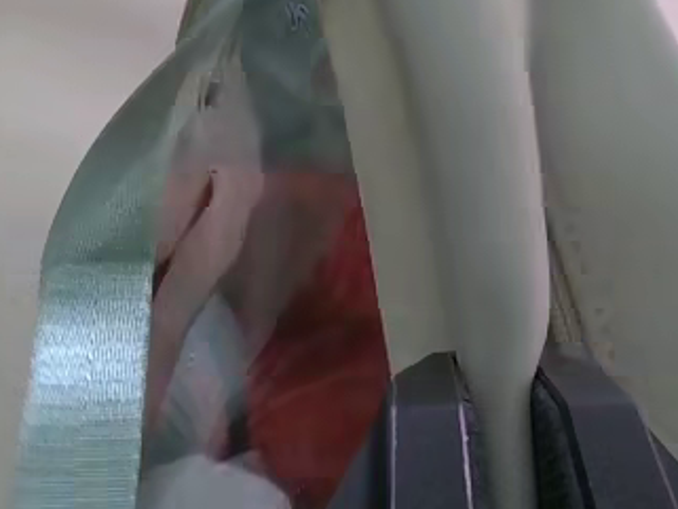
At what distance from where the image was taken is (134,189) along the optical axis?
0.486ft

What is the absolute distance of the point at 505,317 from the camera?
0.283 feet

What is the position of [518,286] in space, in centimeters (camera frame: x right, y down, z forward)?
(1.9, 0.3, 8.8)

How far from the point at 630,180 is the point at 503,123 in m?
0.031

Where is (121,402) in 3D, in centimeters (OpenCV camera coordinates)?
(-3.3, 2.3, 12.8)

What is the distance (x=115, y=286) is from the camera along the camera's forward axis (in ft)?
0.467

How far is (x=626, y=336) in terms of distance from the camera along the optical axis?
0.354 ft

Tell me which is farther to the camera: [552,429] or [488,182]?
[488,182]

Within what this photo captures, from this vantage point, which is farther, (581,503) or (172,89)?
(172,89)

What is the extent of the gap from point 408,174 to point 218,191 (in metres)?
0.069

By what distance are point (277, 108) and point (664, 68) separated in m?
0.069

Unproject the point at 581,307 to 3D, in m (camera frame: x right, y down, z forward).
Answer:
(0.033, 0.007, 0.111)

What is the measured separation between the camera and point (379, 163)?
0.106 m

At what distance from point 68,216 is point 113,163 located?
0.46 inches

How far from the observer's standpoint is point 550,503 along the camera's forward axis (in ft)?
0.228

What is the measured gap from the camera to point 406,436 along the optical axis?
0.071 metres

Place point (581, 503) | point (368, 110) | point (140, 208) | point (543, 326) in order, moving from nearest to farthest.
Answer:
point (581, 503) < point (543, 326) < point (368, 110) < point (140, 208)

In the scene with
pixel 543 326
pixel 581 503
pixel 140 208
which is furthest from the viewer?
pixel 140 208

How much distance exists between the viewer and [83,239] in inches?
5.67

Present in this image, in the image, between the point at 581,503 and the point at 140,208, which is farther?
the point at 140,208

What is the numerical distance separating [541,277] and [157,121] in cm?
8.4

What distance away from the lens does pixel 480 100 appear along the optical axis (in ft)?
0.331
